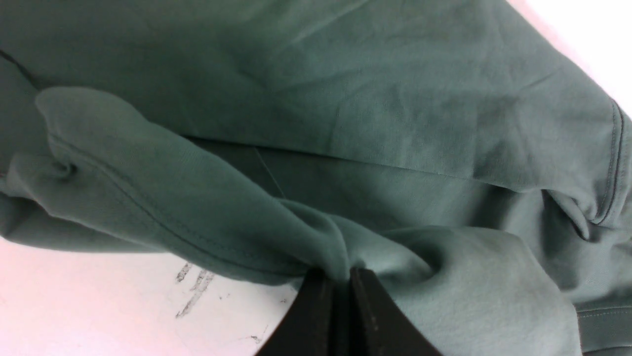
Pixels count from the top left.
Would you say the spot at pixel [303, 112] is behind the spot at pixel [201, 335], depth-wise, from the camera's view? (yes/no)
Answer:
No.
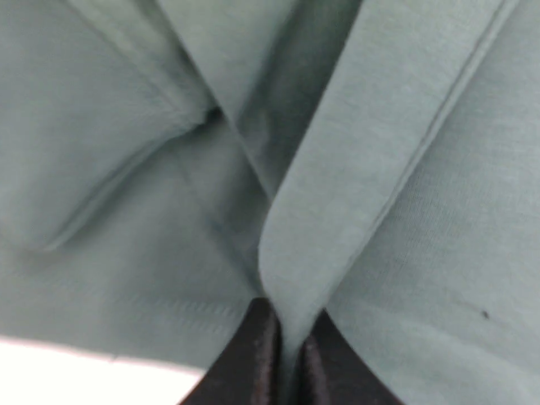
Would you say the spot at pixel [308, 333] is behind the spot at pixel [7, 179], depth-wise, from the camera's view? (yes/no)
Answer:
No.
